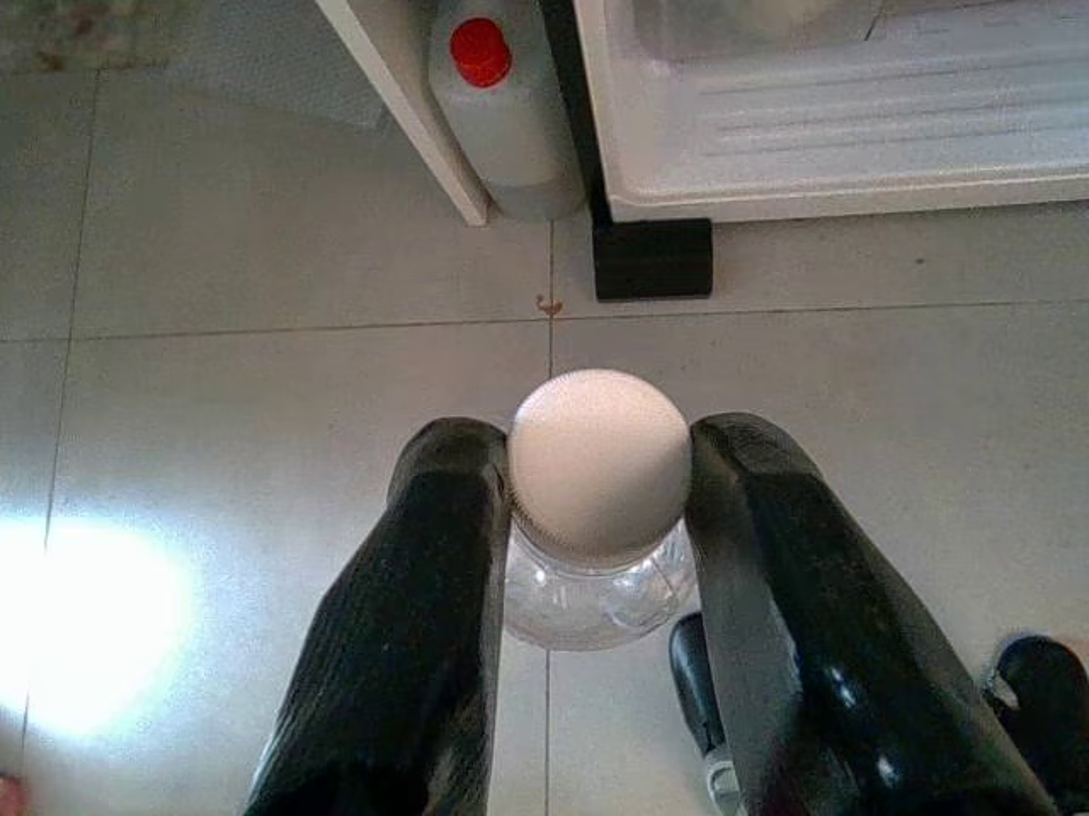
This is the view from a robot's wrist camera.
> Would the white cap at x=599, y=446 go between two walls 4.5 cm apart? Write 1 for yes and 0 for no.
1
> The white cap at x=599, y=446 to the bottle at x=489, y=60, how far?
around 45 cm
